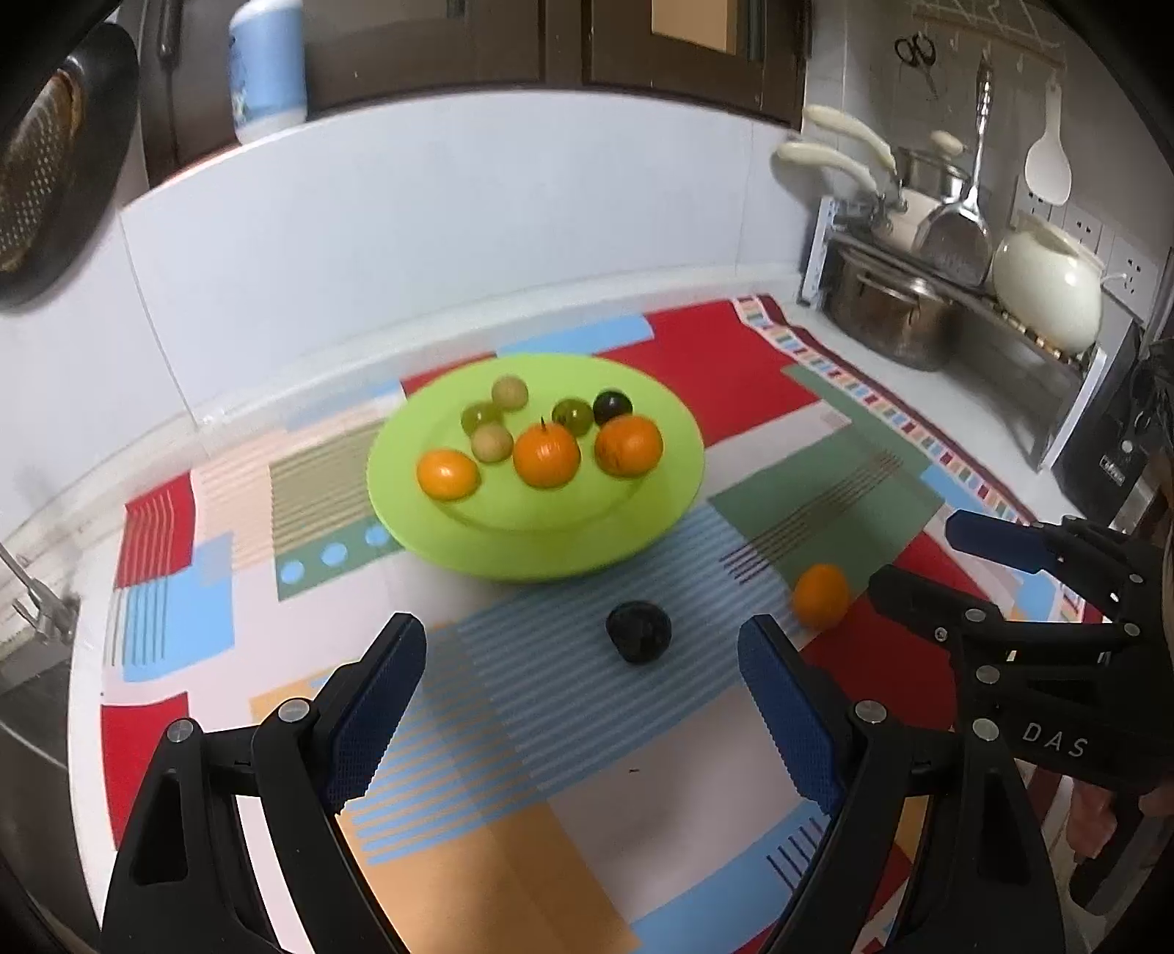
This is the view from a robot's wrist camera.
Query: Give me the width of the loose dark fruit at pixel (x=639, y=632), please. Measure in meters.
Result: ~0.028 m
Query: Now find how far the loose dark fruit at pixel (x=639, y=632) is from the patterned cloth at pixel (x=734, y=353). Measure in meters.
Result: ~0.320 m
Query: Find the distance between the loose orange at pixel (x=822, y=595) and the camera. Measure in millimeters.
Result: ~195 mm
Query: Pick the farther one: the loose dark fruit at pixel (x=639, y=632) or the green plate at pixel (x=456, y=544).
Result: the green plate
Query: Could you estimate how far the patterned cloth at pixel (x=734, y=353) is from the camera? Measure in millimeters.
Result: ~406 mm
